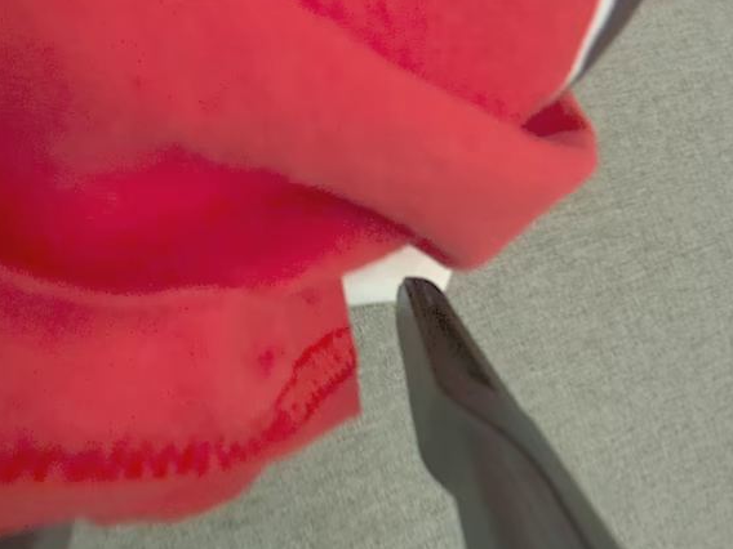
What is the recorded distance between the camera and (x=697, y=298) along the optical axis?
0.18m

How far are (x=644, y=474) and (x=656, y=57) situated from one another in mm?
116

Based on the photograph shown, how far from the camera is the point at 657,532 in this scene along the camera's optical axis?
164 millimetres

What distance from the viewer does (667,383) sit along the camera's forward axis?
0.17 meters

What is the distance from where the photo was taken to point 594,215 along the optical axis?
0.564 ft

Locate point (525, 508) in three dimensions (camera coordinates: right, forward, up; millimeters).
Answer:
(17, 73, -26)

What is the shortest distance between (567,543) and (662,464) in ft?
0.37

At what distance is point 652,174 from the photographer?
0.599 ft

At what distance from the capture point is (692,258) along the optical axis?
18.3 cm

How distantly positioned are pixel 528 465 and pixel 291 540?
0.07 m

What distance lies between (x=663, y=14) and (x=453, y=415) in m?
0.17

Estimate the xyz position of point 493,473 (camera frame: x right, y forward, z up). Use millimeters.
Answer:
(15, 78, -23)

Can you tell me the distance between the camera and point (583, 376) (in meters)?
0.16

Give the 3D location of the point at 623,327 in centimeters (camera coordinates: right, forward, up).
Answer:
(6.4, 17.0, -1.3)

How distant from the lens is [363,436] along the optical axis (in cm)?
14.0

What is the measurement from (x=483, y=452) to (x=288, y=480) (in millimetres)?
65

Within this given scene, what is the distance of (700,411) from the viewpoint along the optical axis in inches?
6.90
